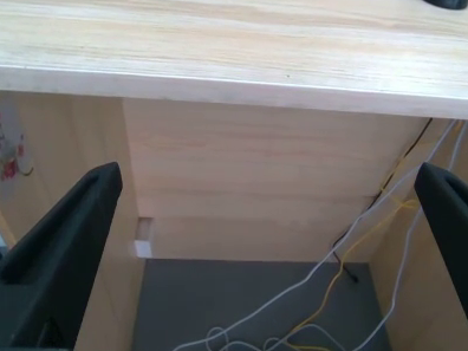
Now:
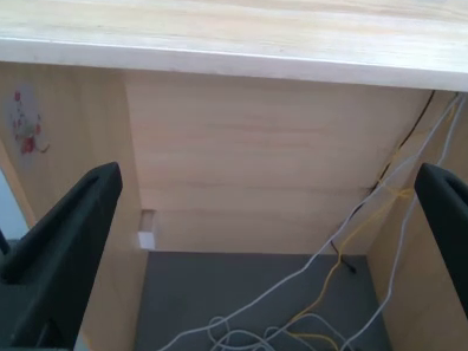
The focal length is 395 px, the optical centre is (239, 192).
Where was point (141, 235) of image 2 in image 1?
[137, 244]
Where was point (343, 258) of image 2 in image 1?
[345, 267]
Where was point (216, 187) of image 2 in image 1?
[215, 195]
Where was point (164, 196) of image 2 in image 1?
[162, 205]
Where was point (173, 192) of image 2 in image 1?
[170, 200]
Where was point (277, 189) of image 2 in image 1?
[277, 198]
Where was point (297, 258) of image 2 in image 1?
[297, 266]
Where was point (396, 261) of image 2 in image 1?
[400, 272]
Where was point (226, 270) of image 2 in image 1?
[225, 278]
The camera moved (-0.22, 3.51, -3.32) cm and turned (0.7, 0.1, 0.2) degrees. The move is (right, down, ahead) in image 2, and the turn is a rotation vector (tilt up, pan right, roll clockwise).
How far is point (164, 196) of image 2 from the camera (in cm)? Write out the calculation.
In image 1: (162, 205)
Lens distortion: small
Corrected for the turn = (162, 205) rotated by (-0.7, -0.1, -0.2) degrees = (161, 210)
Parallax in y = 210 - 196 = 14 px
Pixels from centre = 210 - 192 = 18 px
Depth = (focal length * move down - pixels from centre * move ahead) / parallax = (395 * 3.51 - 18 * (-3.32)) / 14 = (1386.45 - (-59.76)) / 14 = 1446.21 / 14 = 103.3 cm
